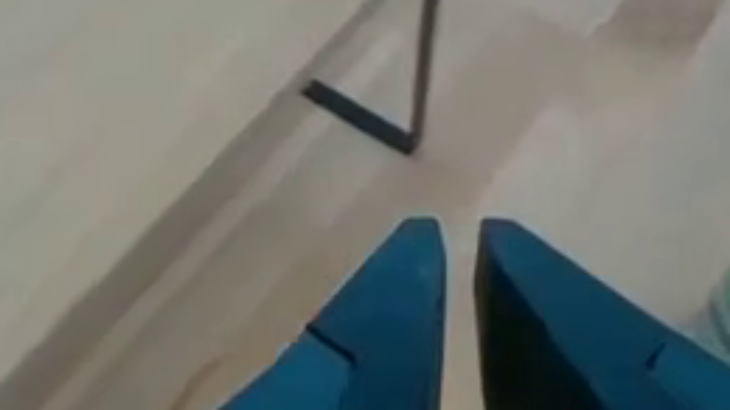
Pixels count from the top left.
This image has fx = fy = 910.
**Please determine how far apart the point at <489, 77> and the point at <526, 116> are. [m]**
0.030

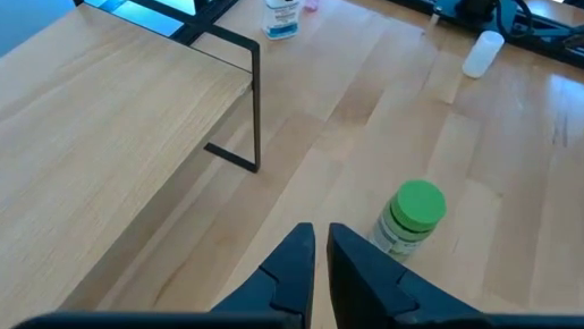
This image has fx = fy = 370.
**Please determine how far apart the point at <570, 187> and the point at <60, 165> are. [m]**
0.568

